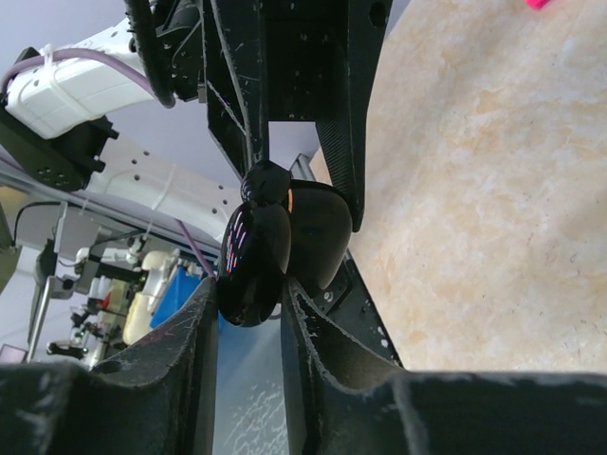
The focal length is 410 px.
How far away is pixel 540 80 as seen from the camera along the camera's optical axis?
40.4 centimetres

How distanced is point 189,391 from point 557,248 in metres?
0.33

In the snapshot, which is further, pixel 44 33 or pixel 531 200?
pixel 44 33

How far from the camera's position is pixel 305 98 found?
0.20m

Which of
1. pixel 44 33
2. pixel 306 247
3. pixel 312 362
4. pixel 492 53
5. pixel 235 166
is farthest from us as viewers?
pixel 44 33

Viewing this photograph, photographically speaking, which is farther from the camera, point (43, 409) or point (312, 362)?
point (312, 362)

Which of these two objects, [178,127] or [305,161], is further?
[305,161]

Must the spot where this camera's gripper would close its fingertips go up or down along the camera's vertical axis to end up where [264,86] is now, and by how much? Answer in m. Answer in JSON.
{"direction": "up", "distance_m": 0.074}

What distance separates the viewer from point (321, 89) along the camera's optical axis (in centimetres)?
19.3

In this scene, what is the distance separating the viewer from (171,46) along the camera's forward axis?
0.27 meters

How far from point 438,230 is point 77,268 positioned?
0.79m

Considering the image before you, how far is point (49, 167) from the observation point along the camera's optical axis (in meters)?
0.41

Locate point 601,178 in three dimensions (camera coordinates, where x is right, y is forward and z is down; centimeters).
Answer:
(21.9, 32.3, -3.6)

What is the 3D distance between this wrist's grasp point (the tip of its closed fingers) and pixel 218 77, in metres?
0.10

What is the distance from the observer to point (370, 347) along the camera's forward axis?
469 mm

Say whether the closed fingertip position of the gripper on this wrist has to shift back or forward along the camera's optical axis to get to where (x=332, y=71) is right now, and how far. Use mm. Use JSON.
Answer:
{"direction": "forward", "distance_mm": 29}

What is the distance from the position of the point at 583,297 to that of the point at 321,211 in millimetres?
251

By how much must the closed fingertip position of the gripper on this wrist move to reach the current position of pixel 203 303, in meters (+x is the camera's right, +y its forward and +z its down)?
(-0.009, -0.038, -0.001)

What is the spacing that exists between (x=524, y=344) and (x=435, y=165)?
0.752 ft

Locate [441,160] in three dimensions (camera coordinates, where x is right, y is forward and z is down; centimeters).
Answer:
(15.5, 48.3, -7.6)

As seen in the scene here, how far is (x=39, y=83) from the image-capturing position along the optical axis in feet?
1.09

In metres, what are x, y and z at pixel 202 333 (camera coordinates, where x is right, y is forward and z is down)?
(-0.024, 0.095, 0.025)

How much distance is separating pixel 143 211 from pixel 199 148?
0.19 meters

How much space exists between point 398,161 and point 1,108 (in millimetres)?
452

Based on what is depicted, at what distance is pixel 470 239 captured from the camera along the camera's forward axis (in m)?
0.41

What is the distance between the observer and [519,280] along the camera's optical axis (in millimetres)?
348

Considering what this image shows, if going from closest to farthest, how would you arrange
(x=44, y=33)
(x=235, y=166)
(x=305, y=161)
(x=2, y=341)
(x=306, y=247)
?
(x=306, y=247) < (x=235, y=166) < (x=44, y=33) < (x=305, y=161) < (x=2, y=341)
